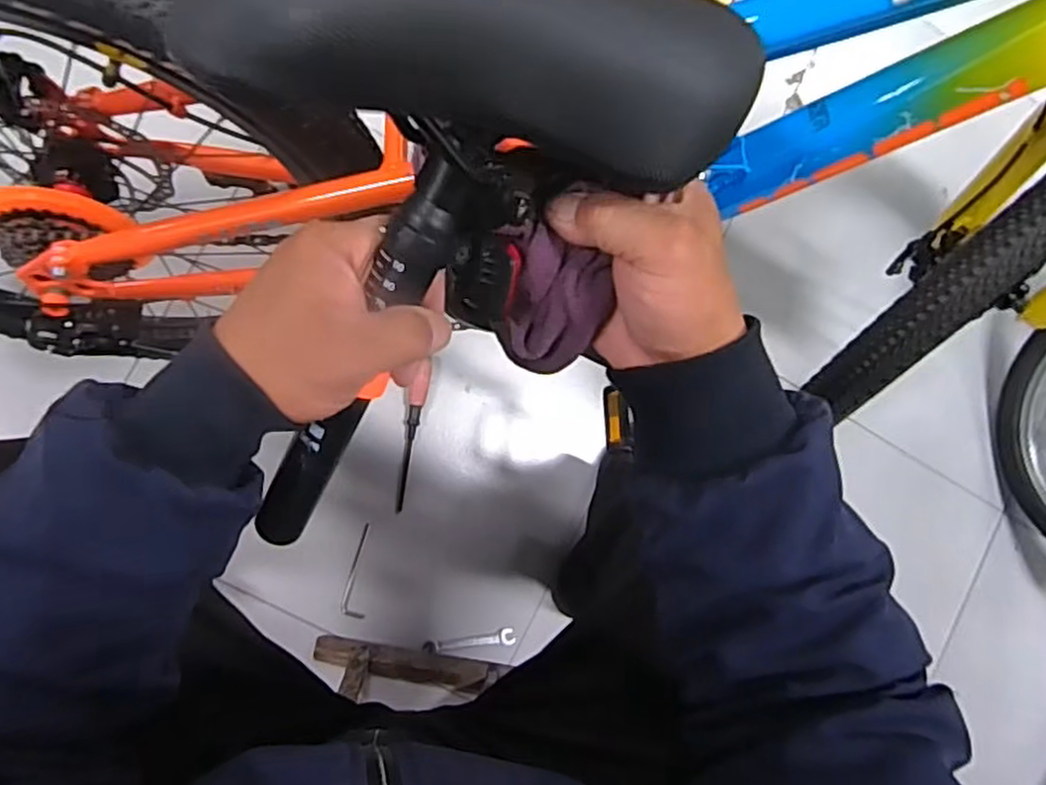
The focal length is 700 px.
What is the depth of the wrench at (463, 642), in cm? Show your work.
Edges: (422, 645), (515, 635)
True span across the line of sight ≈ 12.6 cm
Span in pixels = √((515 - 422)² + (645 - 635)²) = 94 px
Depth = focal length · true span / span in pixels = 700 · 12.6 / 94 = 93.8 cm
